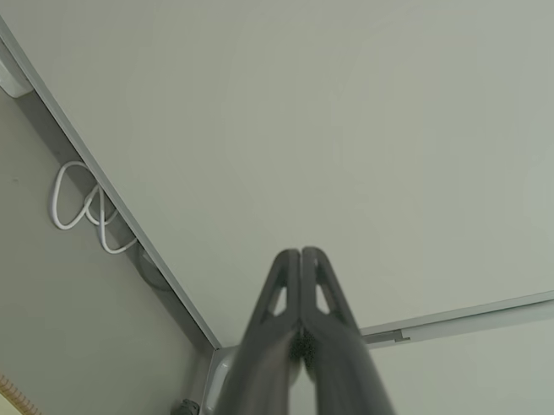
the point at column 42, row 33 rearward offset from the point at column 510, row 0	11 cm
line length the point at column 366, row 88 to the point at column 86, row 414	68 cm
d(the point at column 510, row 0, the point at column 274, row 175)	43 cm
